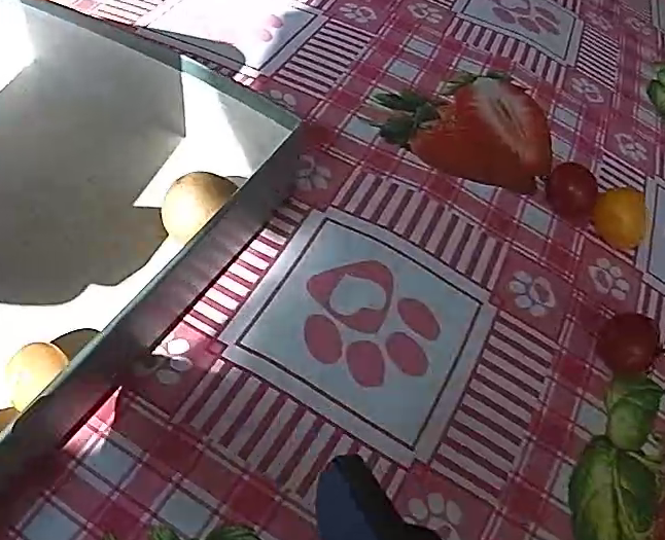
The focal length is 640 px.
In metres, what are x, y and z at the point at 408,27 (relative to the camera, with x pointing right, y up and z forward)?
(0.046, 0.123, 0.312)

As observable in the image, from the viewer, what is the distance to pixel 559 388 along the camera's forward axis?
0.20 metres

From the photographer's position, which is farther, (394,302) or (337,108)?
(337,108)

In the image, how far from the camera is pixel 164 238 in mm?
204

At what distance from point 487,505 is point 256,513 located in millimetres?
69

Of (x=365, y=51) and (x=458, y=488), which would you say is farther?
(x=365, y=51)

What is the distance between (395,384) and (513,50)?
0.21m

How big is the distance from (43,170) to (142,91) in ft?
0.16

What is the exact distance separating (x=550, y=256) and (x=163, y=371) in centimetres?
15.0

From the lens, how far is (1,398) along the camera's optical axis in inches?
6.35

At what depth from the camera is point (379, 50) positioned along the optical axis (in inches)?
11.57

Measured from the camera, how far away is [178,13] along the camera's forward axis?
29.0cm

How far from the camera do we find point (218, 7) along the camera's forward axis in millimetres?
298

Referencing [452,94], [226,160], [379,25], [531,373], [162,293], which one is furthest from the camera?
[379,25]

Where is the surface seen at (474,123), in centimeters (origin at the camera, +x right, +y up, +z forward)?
(6.5, 6.3, 27.1)

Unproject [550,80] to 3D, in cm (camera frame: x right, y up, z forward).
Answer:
(11.8, 9.5, 30.5)

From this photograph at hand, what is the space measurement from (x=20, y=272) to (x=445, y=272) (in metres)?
0.14

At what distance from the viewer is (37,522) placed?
148 millimetres

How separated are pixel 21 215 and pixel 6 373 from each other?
0.214ft

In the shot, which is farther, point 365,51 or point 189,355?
point 365,51

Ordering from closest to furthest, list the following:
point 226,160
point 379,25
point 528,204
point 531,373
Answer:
point 531,373 → point 226,160 → point 528,204 → point 379,25

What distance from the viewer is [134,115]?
0.23m

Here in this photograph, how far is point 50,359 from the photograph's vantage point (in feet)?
0.52
